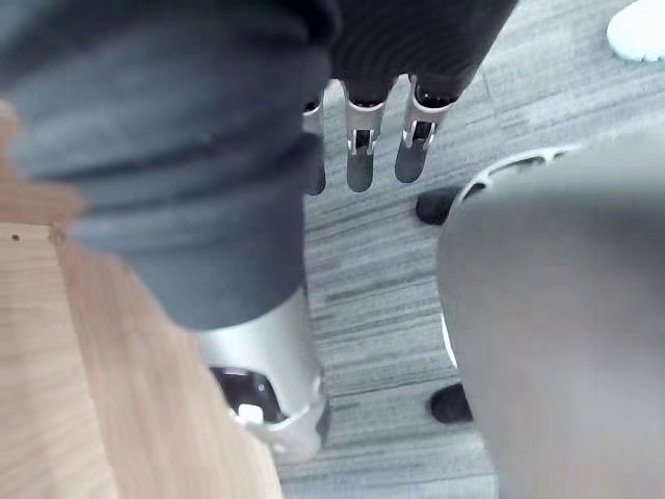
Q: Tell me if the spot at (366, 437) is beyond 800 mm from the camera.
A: nope
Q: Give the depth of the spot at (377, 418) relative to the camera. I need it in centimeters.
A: 60.6
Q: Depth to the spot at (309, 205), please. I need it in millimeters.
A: 636
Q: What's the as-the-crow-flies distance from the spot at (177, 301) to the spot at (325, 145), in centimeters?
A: 62.8
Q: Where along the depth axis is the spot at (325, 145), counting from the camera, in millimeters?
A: 627
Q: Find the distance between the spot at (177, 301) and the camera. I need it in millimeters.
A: 45
